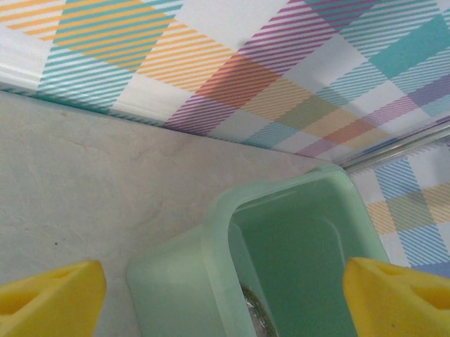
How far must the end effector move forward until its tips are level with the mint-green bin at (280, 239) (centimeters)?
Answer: Along where the gripper points, the separation between its tips and the mint-green bin at (280, 239) is 25 centimeters.
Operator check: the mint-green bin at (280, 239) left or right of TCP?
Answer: The mint-green bin at (280, 239) is positioned to the gripper's right.
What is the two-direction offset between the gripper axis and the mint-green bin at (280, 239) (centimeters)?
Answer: Aligning the claw with the mint-green bin at (280, 239) in the end effector's frame takes 9 centimeters to the right and 20 centimeters down.
